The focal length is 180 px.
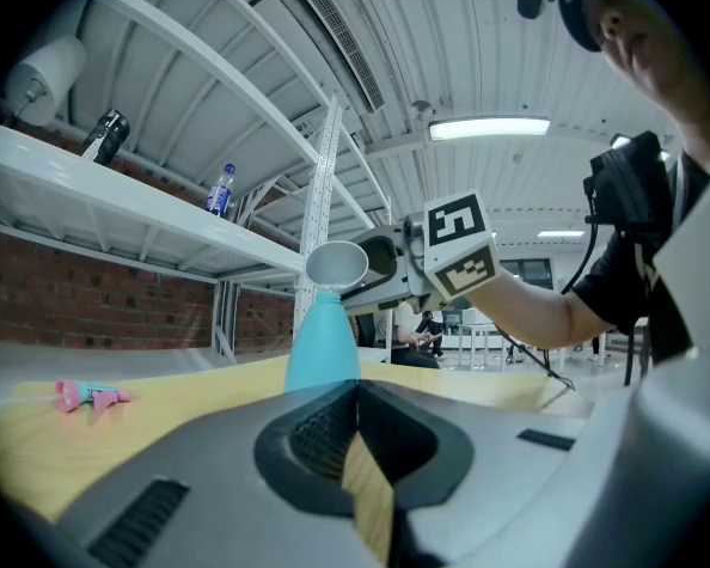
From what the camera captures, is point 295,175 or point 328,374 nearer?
point 328,374

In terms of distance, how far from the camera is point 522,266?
159.94 inches

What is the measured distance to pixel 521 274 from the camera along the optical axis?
4.093 metres

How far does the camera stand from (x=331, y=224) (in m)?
1.125

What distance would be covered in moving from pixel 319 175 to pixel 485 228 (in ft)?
2.145

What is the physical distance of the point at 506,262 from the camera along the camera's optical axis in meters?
4.367

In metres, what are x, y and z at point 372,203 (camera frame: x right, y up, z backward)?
(0.151, 0.714, -1.530)

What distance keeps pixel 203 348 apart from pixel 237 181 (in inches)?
31.44

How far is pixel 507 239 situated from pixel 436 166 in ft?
11.255

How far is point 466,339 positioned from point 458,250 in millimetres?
4243

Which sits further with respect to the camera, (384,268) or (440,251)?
(384,268)

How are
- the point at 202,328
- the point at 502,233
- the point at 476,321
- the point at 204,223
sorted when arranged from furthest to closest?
the point at 502,233, the point at 476,321, the point at 202,328, the point at 204,223

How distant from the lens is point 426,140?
1.506 metres

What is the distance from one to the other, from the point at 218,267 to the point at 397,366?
72.0cm

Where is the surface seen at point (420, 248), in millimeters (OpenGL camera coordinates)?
(71, 40, -189)

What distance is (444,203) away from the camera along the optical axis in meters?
0.172

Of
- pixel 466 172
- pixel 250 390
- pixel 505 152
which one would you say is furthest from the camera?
pixel 466 172

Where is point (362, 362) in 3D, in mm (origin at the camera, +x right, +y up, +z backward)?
(19, -205, -442)

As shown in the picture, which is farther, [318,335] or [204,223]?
[204,223]

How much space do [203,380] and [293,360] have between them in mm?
208

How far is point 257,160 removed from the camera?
1.985 ft

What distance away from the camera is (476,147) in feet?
5.542

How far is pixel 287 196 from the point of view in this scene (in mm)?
835
